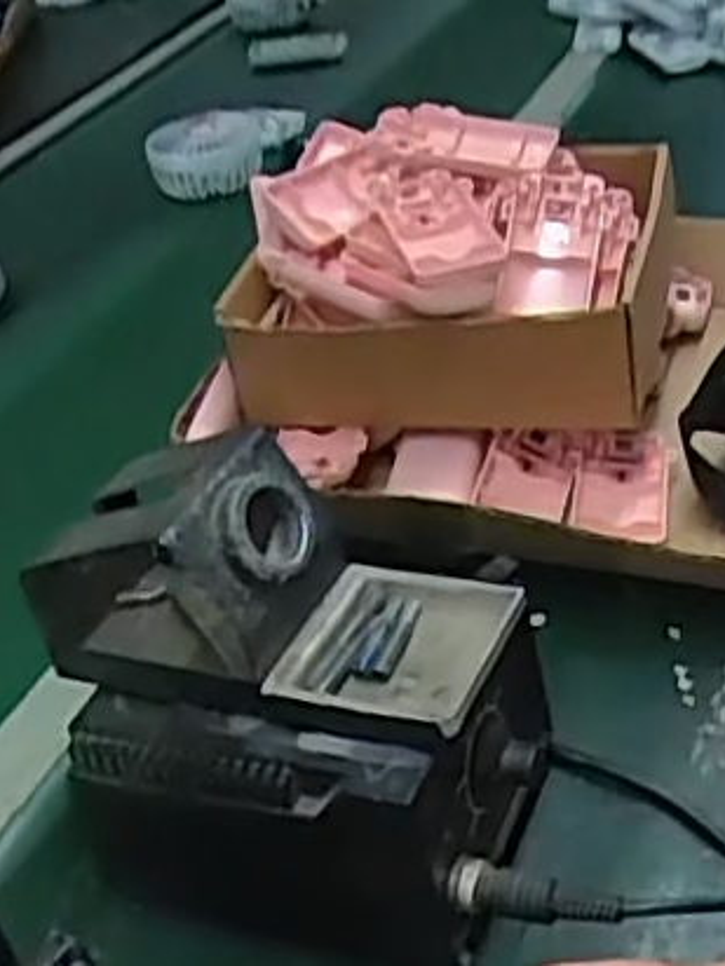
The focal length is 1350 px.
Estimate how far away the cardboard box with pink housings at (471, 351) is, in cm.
73.0
